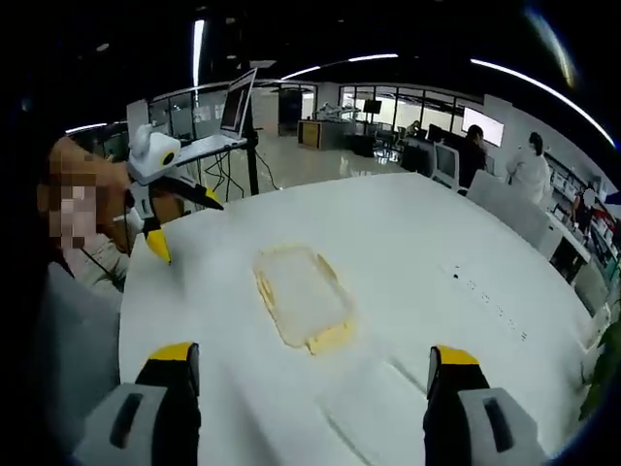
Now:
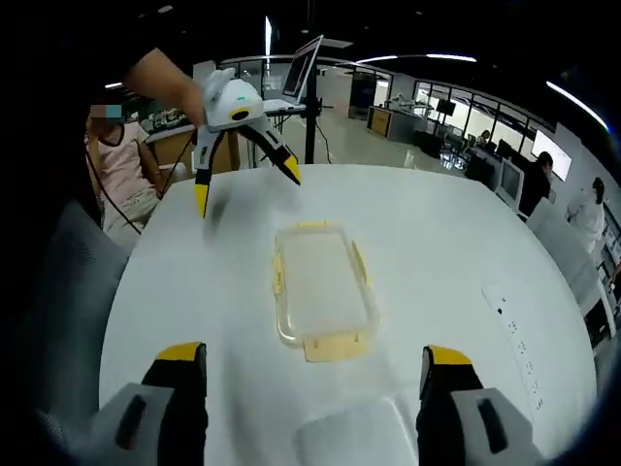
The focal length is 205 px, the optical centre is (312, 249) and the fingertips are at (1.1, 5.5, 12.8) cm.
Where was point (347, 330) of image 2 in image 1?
[335, 322]
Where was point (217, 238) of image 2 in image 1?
[198, 277]
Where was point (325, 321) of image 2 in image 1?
[316, 320]
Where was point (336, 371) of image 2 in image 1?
[337, 354]
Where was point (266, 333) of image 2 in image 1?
[272, 341]
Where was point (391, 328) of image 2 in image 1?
[369, 312]
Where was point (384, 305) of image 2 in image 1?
[358, 296]
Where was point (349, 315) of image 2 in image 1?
[333, 310]
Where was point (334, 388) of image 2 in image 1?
[341, 367]
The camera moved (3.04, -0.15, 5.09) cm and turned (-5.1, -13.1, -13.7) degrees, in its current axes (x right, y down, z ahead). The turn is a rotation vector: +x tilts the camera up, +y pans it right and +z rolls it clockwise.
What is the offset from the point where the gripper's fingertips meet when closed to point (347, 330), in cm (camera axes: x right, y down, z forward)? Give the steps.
In image 1: (335, 322)
Lens distortion: too large to triangulate
Depth by eye ≈ 20.5 cm
Right of the camera ≈ 3.7 cm
Down from the camera ≈ 8.7 cm
Offset = (right, down, depth) - fingertips = (3.7, 8.7, 20.5) - (1.1, 5.5, 12.8) = (2.6, 3.2, 7.7) cm
Would closing now pinch that exact spot? no
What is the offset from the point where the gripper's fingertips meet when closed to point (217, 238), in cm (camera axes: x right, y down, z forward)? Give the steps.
In image 1: (198, 277)
Lens distortion: too large to triangulate
Depth by eye ≈ 29.6 cm
Right of the camera ≈ -14.8 cm
Down from the camera ≈ -1.7 cm
Offset = (right, down, depth) - fingertips = (-14.8, -1.7, 29.6) - (1.1, 5.5, 12.8) = (-15.9, -7.2, 16.8) cm
Would closing now pinch that exact spot? no
